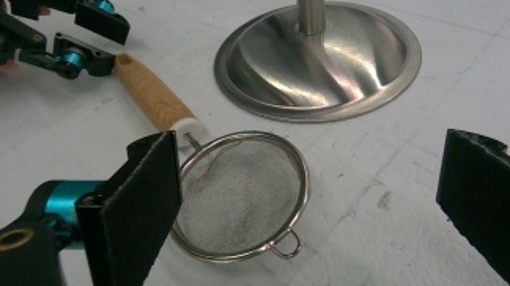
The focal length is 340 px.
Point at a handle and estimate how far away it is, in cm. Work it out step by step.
Pixel: (170, 117)
Edge pixels: (142, 109), (167, 87)
Size in pixels = sqrt((167 - 142)^2 + (109 - 87)^2) = 33 px
True size ≈ 2.0 cm
Depth = focal length * true size / size in pixels = 340 * 2.0 / 33 = 20.6 cm
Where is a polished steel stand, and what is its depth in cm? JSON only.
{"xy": [318, 62], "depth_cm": 22.5}
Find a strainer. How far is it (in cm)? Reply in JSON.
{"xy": [244, 172], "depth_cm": 18.2}
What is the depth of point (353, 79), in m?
0.211
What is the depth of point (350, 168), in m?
0.173
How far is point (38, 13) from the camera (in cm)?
26.7
